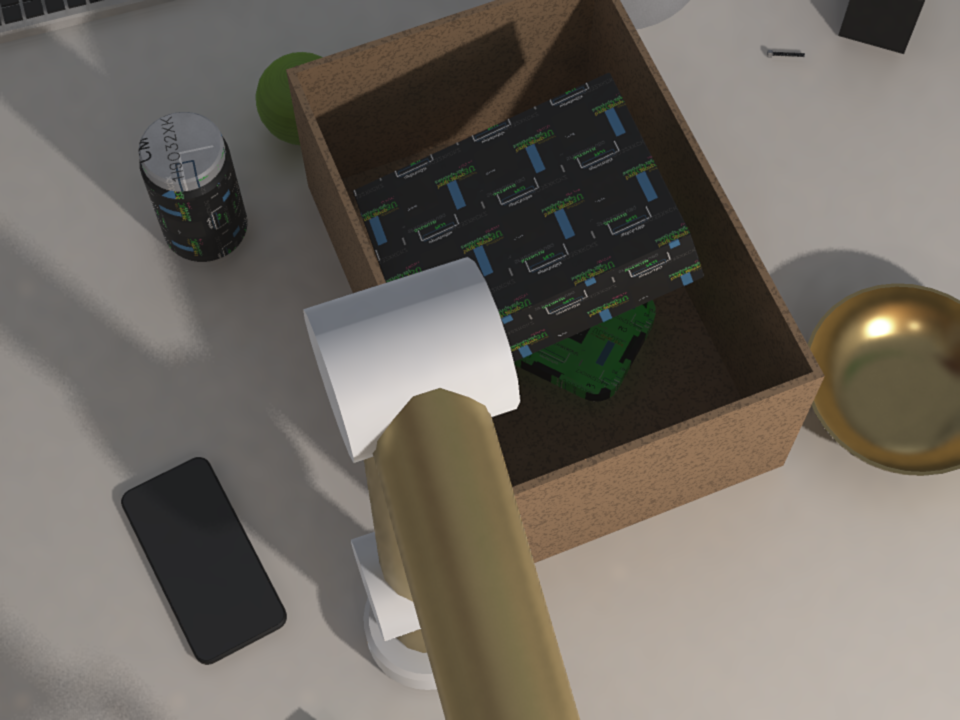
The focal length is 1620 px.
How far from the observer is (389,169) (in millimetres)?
1381

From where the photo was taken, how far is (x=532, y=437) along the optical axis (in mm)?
1276

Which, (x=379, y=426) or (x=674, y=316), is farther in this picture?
(x=674, y=316)

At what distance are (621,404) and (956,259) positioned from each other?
313mm

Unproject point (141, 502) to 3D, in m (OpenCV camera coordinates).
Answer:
(-0.261, 0.110, 1.249)

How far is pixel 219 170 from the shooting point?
124.9 centimetres

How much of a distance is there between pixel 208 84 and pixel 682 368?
0.487 meters

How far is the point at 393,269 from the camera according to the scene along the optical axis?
45.64 inches

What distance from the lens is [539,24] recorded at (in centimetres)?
129.1

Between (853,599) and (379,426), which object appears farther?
(853,599)

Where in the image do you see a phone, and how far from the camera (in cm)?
(203, 560), 122.9 cm

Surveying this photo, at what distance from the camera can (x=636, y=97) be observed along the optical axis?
1277mm

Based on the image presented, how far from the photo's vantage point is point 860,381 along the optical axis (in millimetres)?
1295

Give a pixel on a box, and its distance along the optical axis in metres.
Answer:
(541, 217), 1.143 metres

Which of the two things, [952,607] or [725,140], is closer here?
[952,607]

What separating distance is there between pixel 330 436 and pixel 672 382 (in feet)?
0.905

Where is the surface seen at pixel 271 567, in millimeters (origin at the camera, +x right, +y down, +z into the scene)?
(-159, 158, 1235)

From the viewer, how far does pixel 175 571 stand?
1225 mm

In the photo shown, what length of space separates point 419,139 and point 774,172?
304 millimetres
